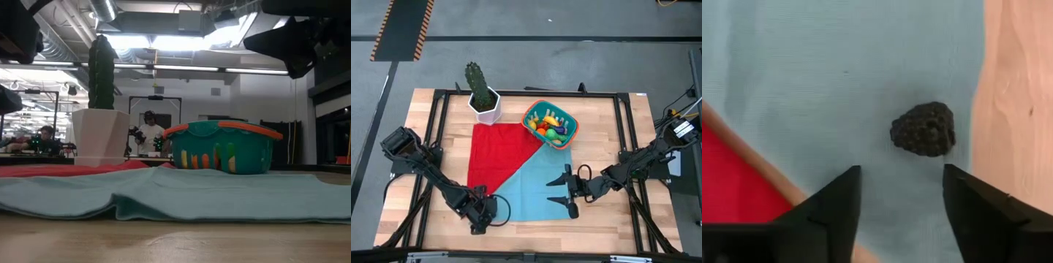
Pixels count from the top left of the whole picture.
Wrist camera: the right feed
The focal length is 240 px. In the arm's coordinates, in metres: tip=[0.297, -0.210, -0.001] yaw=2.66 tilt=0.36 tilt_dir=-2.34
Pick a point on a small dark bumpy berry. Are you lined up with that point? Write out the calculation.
Small dark bumpy berry: at (926, 129)
Going straight down, the gripper lands at: (896, 175)
Offset right in the image ~ 0.008 m
Offset up in the image ~ 0.021 m
Image right, in the arm's axes = (cos(yaw), sin(yaw)) = (cos(2.66), sin(2.66)) = (-0.886, 0.463)
Image up, in the arm's axes = (-sin(yaw), cos(yaw)) = (-0.463, -0.886)
Move = offset right * image right + offset up * image up = 0.008 * (-0.886, 0.463) + 0.021 * (-0.463, -0.886) = (-0.017, -0.015) m
New position = tip + move = (0.297, -0.210) + (-0.017, -0.015) = (0.280, -0.225) m
Distance to move = sqrt((-0.017)**2 + (-0.015)**2) = 0.023 m
Lined up (within 0.02 m)? 0.023 >= 0.02, so no
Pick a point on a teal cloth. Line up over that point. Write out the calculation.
Teal cloth: at (821, 87)
Going straight down, the gripper lands at: (896, 175)
Offset right in the image ~ -0.033 m
Offset up in the image ~ 0.039 m
Image right, in the arm's axes = (cos(yaw), sin(yaw)) = (cos(2.66), sin(2.66)) = (-0.886, 0.463)
Image up, in the arm's axes = (-sin(yaw), cos(yaw)) = (-0.463, -0.886)
Move = offset right * image right + offset up * image up = -0.033 * (-0.886, 0.463) + 0.039 * (-0.463, -0.886) = (0.011, -0.050) m
New position = tip + move = (0.297, -0.210) + (0.011, -0.050) = (0.308, -0.260) m
Distance to move = sqrt(0.011**2 + (-0.050)**2) = 0.051 m
Lined up already (within 0.02 m)? 0.051 >= 0.02, so no
